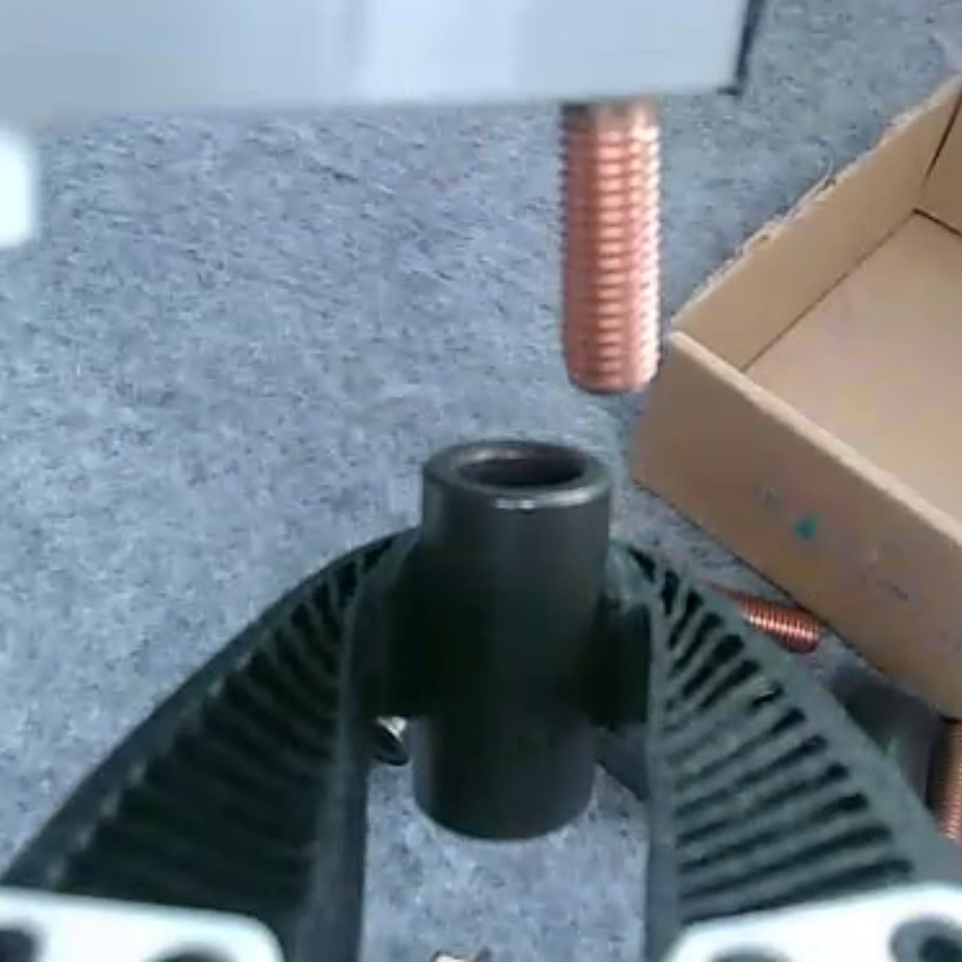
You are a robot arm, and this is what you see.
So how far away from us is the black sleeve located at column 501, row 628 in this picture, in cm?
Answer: roughly 10.8cm
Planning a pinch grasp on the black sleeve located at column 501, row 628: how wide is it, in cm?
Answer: roughly 1.8cm
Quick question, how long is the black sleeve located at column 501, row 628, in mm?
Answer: roughly 39mm
